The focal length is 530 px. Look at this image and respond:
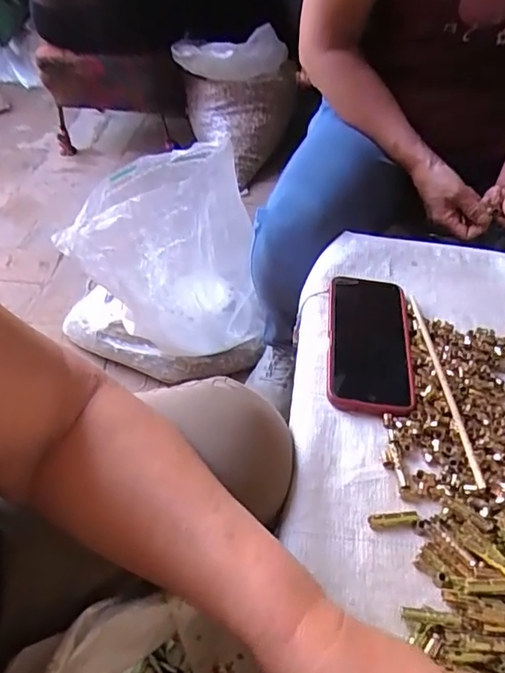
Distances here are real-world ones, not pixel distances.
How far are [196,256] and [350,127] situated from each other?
0.277 metres

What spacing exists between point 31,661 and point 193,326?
560mm

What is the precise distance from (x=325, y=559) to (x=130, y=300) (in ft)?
1.629

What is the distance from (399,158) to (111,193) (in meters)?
0.437

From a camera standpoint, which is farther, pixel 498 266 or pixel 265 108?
pixel 265 108

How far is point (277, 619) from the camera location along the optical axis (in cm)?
29.0

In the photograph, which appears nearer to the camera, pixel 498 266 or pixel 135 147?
pixel 498 266

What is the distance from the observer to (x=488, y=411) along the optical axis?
1.566 feet

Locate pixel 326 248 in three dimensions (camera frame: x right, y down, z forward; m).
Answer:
(0.082, -0.097, 0.591)

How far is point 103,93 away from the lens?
1.173 metres

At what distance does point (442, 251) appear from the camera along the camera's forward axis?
24.16 inches

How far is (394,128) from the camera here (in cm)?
67.3

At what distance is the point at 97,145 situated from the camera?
135.4cm

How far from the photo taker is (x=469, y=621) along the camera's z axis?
359 millimetres

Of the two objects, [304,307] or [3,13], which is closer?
[304,307]

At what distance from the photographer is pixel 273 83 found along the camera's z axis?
1.135 meters

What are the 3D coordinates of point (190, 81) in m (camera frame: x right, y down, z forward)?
(-0.139, -0.572, 1.195)

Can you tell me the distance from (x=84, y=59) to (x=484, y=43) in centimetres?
81.4

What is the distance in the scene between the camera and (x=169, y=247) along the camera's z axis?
723mm

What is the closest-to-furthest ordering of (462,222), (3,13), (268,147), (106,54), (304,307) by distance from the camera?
(304,307) → (462,222) → (106,54) → (268,147) → (3,13)

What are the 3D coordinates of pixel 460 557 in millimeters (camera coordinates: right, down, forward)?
(155, 165, 396)

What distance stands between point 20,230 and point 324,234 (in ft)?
2.864

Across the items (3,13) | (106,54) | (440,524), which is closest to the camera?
(440,524)
